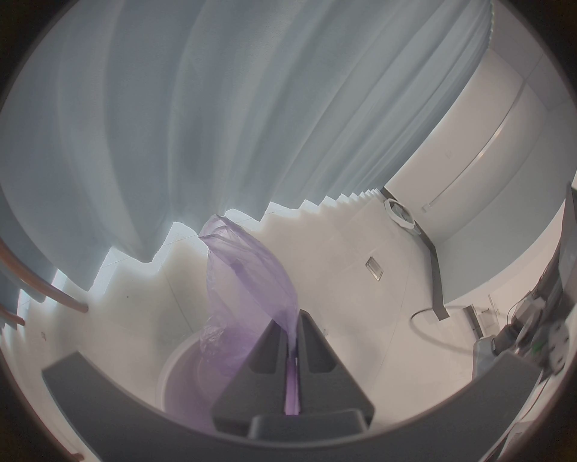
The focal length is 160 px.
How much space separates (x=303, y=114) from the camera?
33.9 cm

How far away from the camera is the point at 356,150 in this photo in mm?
601

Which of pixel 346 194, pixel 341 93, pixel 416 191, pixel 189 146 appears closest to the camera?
pixel 189 146

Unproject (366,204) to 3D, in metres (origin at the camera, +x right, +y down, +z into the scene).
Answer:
(0.706, -0.245, 1.305)

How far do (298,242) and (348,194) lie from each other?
622 mm

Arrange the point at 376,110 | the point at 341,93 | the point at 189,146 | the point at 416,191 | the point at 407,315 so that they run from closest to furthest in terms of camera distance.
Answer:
the point at 189,146, the point at 341,93, the point at 376,110, the point at 407,315, the point at 416,191

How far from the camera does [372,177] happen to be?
3.482ft

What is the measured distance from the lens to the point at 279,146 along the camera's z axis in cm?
40.3

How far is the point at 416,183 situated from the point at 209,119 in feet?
6.839

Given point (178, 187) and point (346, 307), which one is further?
point (346, 307)

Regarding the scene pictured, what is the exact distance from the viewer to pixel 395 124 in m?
0.599

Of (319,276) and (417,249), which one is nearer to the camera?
(319,276)

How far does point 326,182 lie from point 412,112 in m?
0.659

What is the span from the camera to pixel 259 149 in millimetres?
401

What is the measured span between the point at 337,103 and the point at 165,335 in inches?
29.87

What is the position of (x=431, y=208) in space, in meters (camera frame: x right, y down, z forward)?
(1.681, -0.270, 1.420)

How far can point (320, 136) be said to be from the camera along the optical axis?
45.1 centimetres

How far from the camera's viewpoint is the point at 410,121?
641 mm

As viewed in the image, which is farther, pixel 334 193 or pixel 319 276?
pixel 334 193

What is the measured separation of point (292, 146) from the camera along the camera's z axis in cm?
39.8

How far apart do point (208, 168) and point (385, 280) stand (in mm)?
933

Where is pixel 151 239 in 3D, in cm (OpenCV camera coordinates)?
(-33.1, 2.1, 30.1)

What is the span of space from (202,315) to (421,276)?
1.476 meters
